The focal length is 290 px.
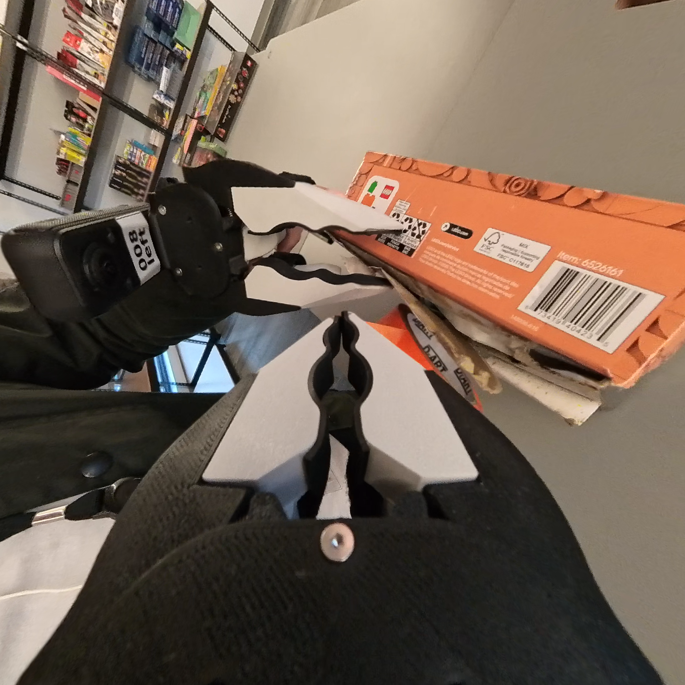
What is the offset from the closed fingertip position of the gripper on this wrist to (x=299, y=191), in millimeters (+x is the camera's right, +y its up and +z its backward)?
(-22, 72, -9)

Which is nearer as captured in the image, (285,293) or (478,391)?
(285,293)

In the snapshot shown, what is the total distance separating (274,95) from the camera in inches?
42.86

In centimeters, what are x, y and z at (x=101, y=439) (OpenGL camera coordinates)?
(-19.5, -7.9, -23.3)

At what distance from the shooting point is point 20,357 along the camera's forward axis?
284 mm

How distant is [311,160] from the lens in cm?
81.5

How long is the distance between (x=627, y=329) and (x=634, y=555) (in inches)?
11.85

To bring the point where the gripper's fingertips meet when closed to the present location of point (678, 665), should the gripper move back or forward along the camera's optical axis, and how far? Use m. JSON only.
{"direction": "forward", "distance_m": 0.075}

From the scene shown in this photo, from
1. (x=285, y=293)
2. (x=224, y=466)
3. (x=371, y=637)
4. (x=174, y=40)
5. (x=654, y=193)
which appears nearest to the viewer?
(x=371, y=637)

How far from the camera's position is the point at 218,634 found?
0.041 metres

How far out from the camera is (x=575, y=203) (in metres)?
0.110

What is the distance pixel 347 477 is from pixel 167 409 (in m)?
0.208

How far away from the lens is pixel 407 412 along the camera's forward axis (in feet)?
0.265

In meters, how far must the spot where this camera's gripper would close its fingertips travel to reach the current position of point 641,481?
0.323

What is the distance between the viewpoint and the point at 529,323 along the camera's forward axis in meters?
0.112

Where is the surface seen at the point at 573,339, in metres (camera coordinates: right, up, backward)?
(0.082, 0.001, -0.102)

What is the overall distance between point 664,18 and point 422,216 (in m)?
0.430

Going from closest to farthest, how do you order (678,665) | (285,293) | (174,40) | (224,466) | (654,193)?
1. (224,466)
2. (285,293)
3. (678,665)
4. (654,193)
5. (174,40)

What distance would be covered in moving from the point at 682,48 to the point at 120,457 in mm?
653

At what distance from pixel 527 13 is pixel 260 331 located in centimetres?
210.6

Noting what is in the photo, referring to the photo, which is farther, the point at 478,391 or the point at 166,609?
the point at 478,391

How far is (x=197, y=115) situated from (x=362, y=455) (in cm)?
237.0

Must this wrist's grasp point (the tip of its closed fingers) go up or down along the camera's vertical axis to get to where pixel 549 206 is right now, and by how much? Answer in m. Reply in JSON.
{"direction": "up", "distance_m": 0.042}

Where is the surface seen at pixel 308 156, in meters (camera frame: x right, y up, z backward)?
(-0.098, 0.540, -0.832)

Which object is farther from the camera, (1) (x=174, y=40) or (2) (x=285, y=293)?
(1) (x=174, y=40)

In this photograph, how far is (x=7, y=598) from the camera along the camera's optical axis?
0.520 feet

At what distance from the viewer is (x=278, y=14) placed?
3.238m
